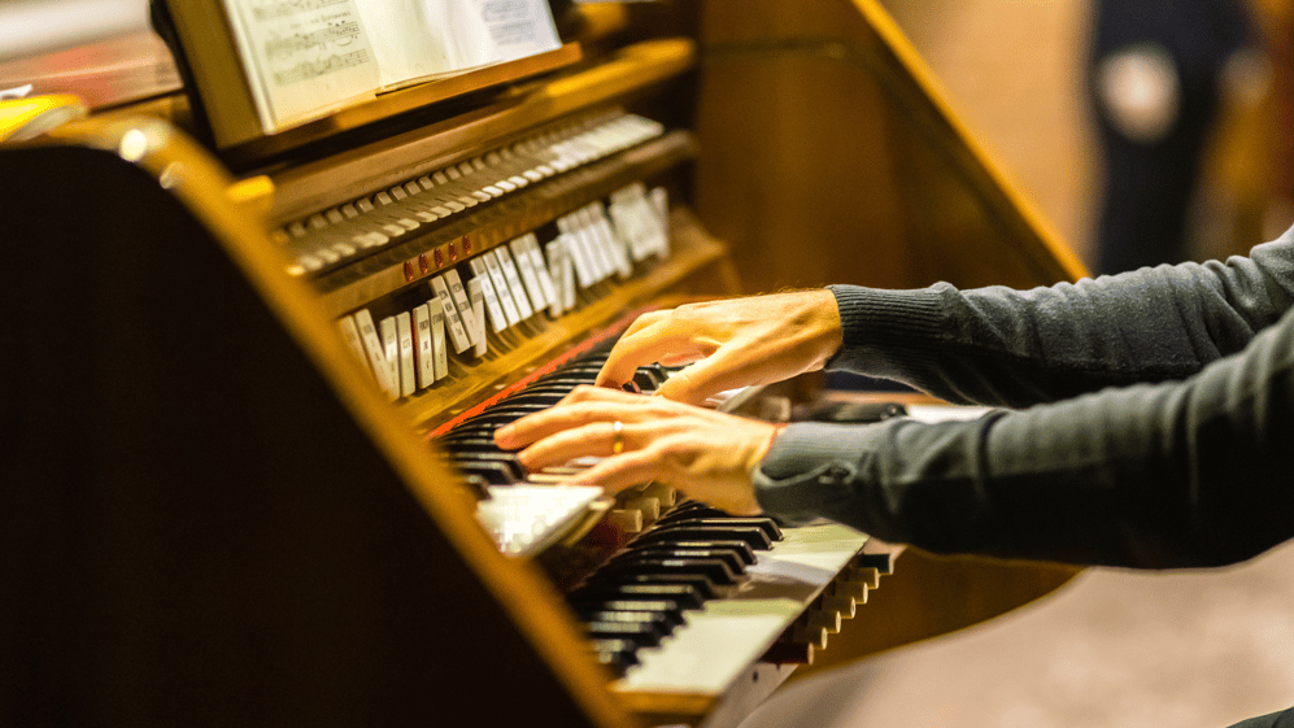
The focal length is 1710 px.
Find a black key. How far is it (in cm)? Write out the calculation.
Position in the image: (708, 535)
Endpoints: (634, 539), (771, 540)
Size in the image = √((771 − 634)² + (540 − 539)²) = 137 px
Actual size ≈ 8.5 cm
Depth = focal length × actual size ÷ size in the image = 1710 × 8.5 ÷ 137 = 106.1 cm
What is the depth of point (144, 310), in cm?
84.6
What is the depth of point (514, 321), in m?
1.22
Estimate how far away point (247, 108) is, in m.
1.02
